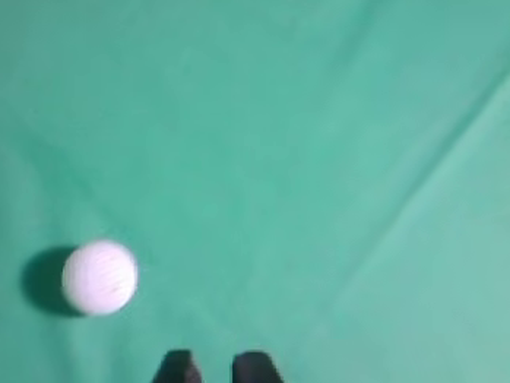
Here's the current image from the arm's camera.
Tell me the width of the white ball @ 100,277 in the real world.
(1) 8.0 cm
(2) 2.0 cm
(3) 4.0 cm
3

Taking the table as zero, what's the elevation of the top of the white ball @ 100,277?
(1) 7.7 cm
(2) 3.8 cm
2

